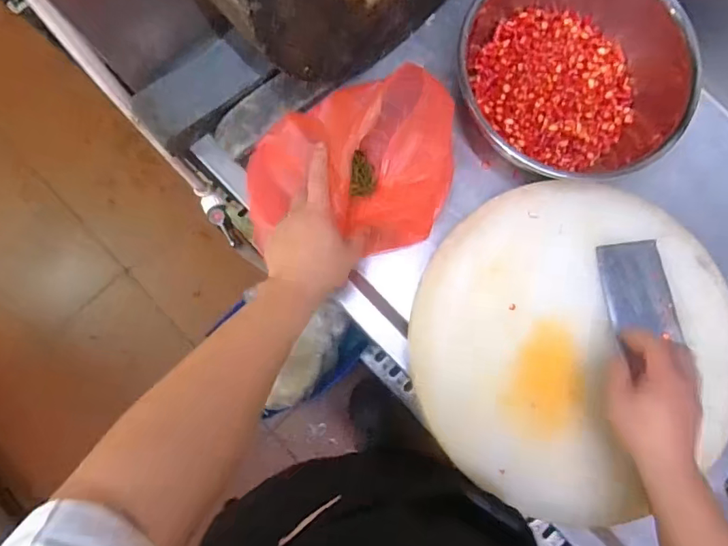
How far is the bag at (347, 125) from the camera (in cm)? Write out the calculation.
Opposite edges: (246, 167), (454, 166)
Actual span ≈ 22.4 cm
Span in pixels = sqrt((454 - 246)^2 + (167 - 166)^2) = 208 px
Focal length ≈ 500 px
Distance = focal length * actual span / span in pixels = 500 * 22.4 / 208 = 53.8 cm
